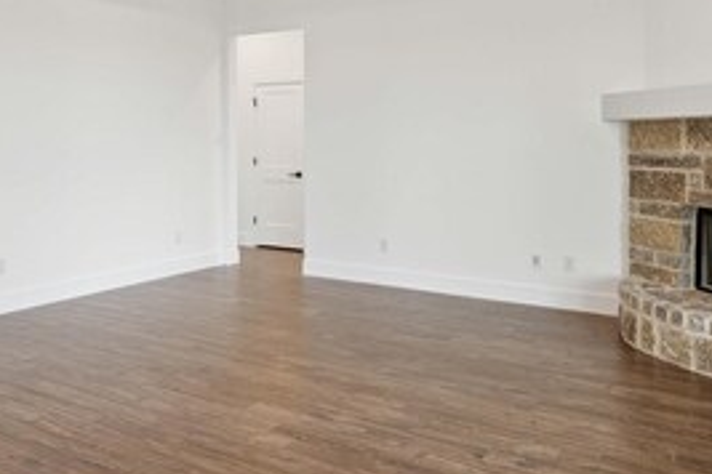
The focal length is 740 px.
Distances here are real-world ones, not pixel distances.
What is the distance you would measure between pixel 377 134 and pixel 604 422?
3.55 meters

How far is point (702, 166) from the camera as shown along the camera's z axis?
4.97 meters

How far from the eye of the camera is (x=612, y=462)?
3.30 m

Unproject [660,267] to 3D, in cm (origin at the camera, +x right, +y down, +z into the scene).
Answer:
(198, 16, 537)

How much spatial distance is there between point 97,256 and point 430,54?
3333mm

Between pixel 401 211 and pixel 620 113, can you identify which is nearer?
pixel 620 113

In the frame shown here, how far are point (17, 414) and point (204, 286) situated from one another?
3.07m

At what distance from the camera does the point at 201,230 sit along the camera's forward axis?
7389 millimetres

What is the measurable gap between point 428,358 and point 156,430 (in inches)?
72.3

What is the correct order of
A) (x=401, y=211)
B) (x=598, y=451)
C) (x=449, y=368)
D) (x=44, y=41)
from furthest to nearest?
1. (x=401, y=211)
2. (x=44, y=41)
3. (x=449, y=368)
4. (x=598, y=451)

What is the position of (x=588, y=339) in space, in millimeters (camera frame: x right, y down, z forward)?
(1441, 620, 5159)

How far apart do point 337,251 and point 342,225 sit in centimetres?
26

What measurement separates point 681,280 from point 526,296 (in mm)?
1185

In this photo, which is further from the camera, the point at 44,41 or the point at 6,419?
the point at 44,41

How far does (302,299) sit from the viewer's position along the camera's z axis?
613 centimetres

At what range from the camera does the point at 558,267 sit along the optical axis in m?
6.00

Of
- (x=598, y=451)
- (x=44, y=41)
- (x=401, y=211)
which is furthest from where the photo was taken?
(x=401, y=211)

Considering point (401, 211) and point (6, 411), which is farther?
point (401, 211)

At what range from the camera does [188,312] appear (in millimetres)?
5521

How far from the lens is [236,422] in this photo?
3.51 metres

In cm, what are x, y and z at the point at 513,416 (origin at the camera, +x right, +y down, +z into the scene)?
(70, 81, 375)

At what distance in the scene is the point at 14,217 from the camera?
534cm

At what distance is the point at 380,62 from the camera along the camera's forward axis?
6.56 metres
